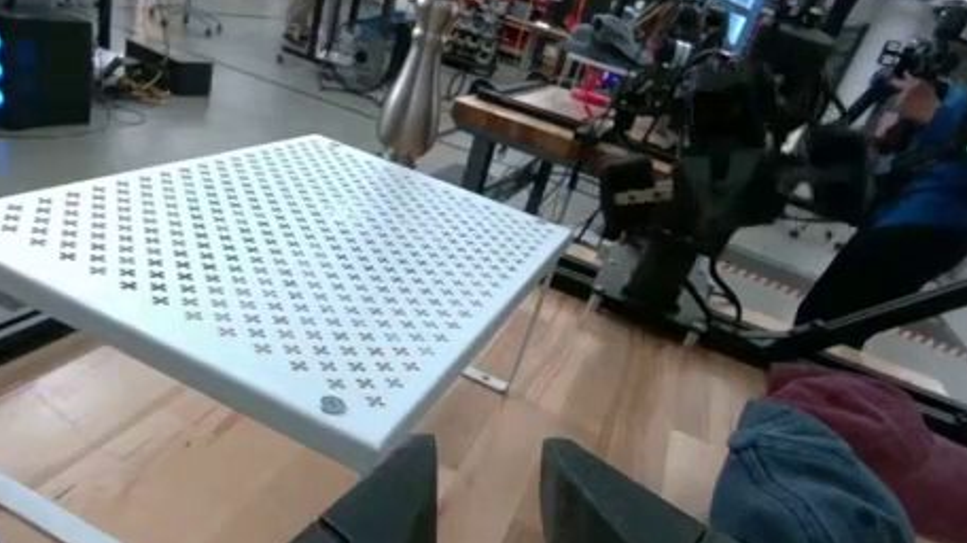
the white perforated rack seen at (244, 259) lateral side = left
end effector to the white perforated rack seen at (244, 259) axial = 22.1 cm
